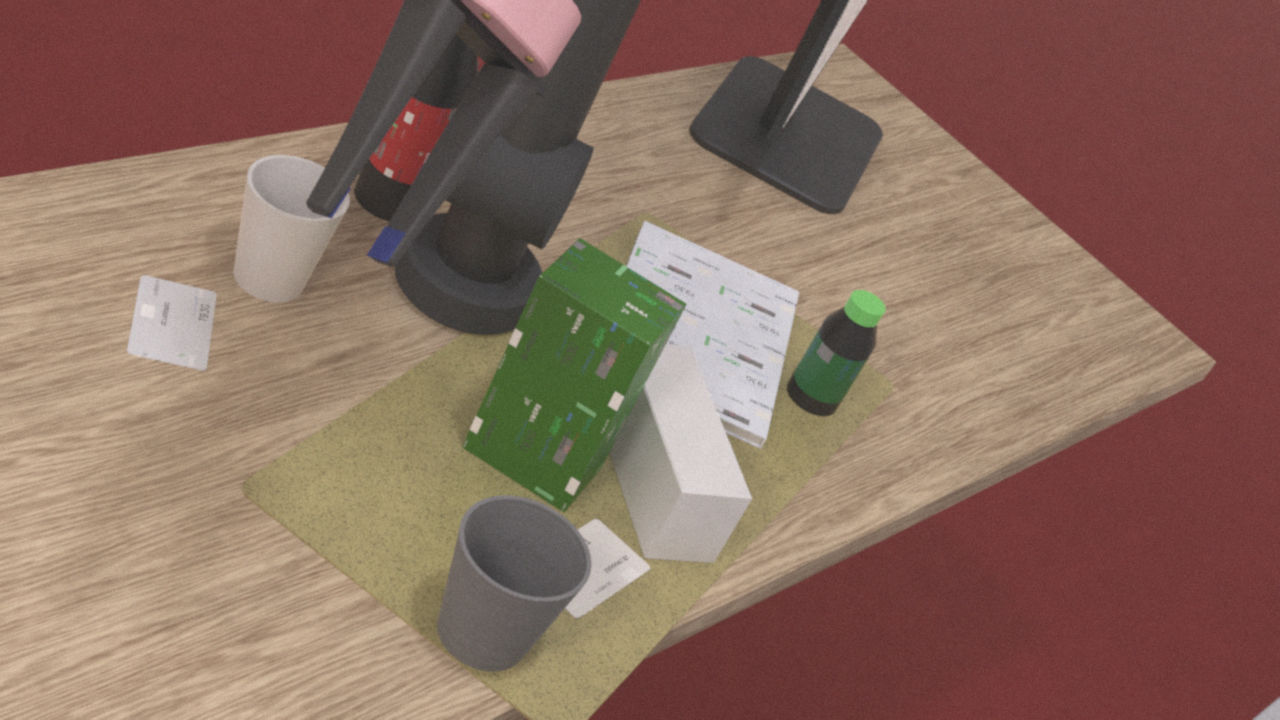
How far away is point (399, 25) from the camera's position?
845mm

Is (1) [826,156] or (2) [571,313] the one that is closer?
(2) [571,313]

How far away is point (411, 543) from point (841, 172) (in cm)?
75.2

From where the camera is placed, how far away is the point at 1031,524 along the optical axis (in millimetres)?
2679

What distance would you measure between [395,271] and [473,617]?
14.92 inches

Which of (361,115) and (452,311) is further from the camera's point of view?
(452,311)

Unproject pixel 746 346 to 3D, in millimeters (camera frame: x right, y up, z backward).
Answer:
(88, 11, -1472)

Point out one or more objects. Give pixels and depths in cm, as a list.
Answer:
- cup (277, 235): 125.8 cm
- card (172, 323): 124.7 cm

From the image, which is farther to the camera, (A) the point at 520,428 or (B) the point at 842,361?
(B) the point at 842,361

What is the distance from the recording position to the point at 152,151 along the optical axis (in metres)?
2.537

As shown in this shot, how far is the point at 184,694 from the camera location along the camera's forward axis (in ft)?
3.349

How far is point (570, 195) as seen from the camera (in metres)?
1.341

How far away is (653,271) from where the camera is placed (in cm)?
150.2

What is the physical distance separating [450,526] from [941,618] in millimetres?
1368

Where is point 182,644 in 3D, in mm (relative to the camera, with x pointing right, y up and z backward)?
(-268, -167, -1046)

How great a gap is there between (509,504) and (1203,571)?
1913 mm

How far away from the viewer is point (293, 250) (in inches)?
49.94

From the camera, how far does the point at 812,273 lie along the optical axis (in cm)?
162.3
